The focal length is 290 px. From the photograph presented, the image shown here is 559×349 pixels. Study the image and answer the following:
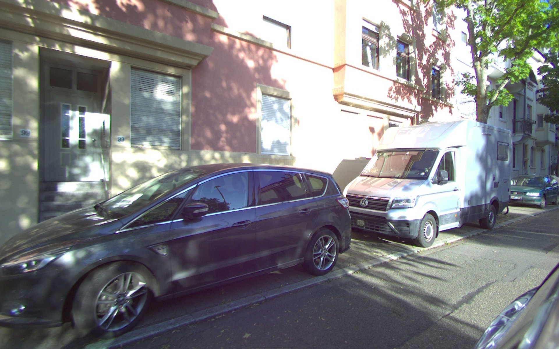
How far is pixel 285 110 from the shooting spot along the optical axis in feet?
29.5

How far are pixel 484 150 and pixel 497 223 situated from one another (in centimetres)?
267

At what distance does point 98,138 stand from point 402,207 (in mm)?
7687

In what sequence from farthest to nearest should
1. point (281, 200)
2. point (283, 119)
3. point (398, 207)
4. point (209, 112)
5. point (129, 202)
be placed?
point (283, 119), point (209, 112), point (398, 207), point (281, 200), point (129, 202)

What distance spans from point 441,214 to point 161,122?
6.67 m

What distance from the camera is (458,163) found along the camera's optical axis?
6913 millimetres

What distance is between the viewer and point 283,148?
8.97 metres

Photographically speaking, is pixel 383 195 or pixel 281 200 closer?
pixel 281 200

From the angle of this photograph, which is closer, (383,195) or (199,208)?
(199,208)

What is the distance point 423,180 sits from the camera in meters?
6.11

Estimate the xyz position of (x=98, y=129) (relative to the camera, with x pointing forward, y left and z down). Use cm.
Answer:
(771, 472, -108)

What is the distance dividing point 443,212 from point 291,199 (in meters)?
4.43

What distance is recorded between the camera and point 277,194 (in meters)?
3.89

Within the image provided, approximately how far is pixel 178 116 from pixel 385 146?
17.6 ft

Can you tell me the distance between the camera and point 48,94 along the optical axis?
7076mm

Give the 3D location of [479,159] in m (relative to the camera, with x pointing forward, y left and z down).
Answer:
(7.35, -5.19, -0.28)

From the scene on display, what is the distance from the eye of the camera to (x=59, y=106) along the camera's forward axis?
7219mm

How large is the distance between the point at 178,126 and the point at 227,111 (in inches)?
54.0

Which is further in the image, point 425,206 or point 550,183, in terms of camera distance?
point 550,183

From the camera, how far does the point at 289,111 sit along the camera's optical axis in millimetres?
9109

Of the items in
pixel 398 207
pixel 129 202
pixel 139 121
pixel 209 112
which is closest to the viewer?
pixel 129 202

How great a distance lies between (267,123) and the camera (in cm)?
863

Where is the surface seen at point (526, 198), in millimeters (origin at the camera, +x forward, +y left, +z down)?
(12972, -11246, 1168)
